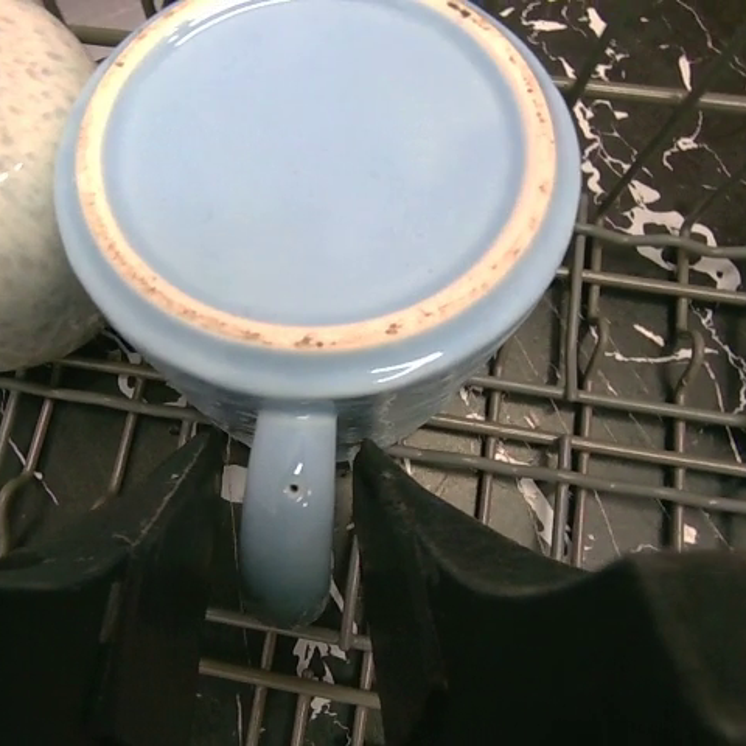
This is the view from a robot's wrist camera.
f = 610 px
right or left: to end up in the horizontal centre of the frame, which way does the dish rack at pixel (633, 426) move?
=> Left.
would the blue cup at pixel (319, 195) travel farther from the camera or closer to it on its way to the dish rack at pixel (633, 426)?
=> Farther.
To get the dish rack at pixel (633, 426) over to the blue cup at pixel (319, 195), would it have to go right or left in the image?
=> Left.
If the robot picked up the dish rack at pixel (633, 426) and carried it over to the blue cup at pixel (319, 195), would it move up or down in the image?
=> Up.
